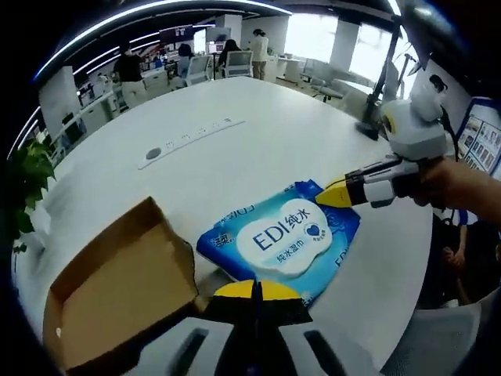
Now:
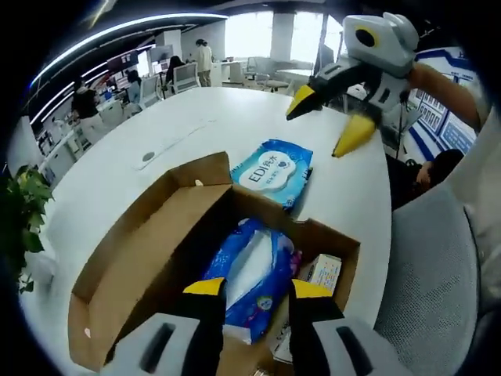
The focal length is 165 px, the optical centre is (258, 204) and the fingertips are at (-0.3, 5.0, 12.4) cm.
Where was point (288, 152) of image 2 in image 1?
[327, 211]
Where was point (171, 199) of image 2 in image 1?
[148, 237]
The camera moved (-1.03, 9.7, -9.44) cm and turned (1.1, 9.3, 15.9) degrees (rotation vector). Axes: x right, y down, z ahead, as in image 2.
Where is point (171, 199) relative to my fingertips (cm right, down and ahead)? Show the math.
In image 1: (148, 237)
Lens distortion: too large to triangulate
Depth by eye: about 24.8 cm
Right of the camera: about -14.4 cm
Down from the camera: about -0.8 cm
From the fingertips = (right, down, depth) - fingertips = (-14.4, -0.8, 24.8) - (-0.3, 5.0, 12.4) = (-14.1, -5.8, 12.4) cm
Is that point where the fingertips would close? no
